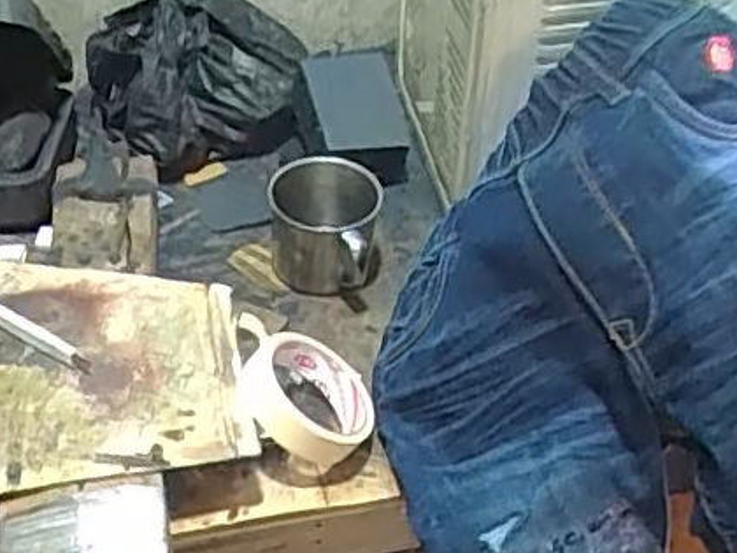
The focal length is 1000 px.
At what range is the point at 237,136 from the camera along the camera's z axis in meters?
0.89

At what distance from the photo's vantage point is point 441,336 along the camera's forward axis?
630mm

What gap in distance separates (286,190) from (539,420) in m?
0.30

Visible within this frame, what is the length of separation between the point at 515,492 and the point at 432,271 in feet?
0.54

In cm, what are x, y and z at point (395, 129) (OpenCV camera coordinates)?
(2.3, -12.7, 88.9)

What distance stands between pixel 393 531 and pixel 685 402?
0.23 m

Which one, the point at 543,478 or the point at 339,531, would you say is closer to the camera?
the point at 543,478

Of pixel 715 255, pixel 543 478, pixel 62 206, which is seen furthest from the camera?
pixel 62 206

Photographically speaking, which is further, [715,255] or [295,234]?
[295,234]

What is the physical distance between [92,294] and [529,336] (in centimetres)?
29.6

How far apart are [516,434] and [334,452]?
0.12 metres

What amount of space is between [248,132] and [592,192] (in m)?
0.39

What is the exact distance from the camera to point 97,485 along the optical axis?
575mm

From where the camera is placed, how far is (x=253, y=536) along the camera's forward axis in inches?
25.56

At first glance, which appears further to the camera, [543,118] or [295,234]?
[295,234]

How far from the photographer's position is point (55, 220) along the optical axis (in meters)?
0.78

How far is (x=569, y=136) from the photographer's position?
60.1cm

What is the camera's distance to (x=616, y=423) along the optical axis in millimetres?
594

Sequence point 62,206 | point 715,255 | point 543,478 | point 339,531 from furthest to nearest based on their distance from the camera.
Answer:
point 62,206, point 339,531, point 543,478, point 715,255

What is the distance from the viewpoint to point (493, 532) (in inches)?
23.75

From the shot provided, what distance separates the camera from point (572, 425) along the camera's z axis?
60.4cm

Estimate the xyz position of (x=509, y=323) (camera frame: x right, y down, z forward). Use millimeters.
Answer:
(85, 29, 615)

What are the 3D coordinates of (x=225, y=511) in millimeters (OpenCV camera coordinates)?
(-91, 149, 624)
